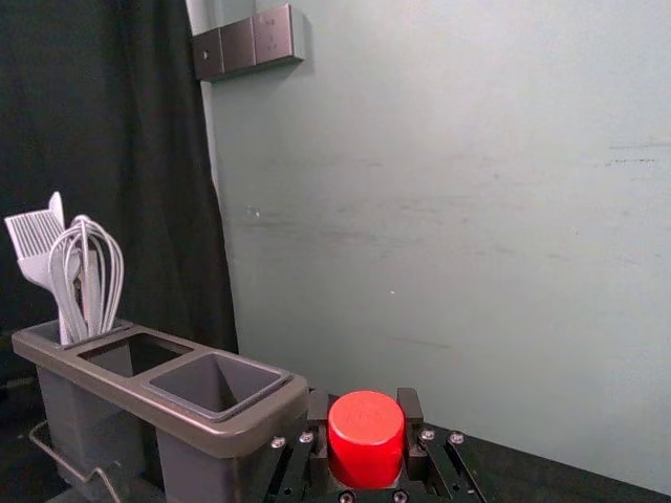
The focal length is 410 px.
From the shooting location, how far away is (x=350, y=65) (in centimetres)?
72.2

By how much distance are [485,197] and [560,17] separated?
25.8 cm

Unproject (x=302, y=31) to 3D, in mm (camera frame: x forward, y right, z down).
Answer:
(745, -58, -401)

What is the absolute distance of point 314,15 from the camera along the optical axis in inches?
29.11

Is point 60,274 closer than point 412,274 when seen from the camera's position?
Yes

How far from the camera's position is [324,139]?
2.572 feet

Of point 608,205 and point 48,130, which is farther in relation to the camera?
point 48,130

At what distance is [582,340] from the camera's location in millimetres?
613

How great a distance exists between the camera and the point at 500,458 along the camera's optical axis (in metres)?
0.378

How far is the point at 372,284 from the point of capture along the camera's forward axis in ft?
2.596

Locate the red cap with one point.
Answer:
(365, 440)

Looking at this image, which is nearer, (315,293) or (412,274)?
(412,274)

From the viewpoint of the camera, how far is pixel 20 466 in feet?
1.265

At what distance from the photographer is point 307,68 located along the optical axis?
0.770 meters

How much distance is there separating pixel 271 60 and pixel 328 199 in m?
0.275

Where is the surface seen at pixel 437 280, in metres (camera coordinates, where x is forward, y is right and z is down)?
(0.719, 0.179, 0.048)

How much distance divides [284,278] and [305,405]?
0.710m

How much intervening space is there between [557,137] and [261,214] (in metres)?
0.584
